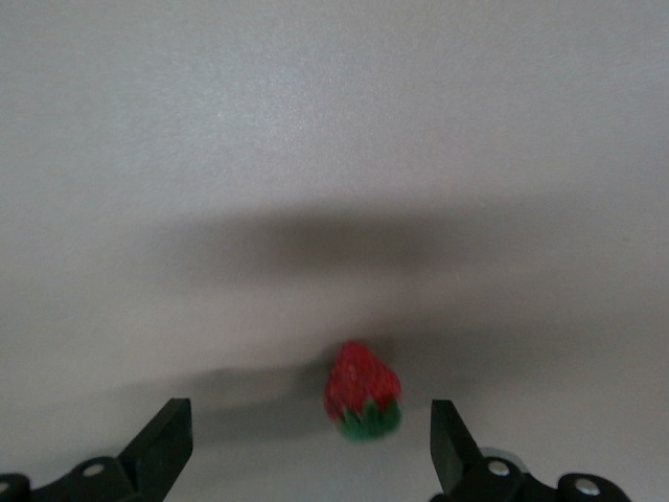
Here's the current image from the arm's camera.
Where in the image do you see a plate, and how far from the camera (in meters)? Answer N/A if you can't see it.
N/A
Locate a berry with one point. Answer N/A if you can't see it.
(362, 391)
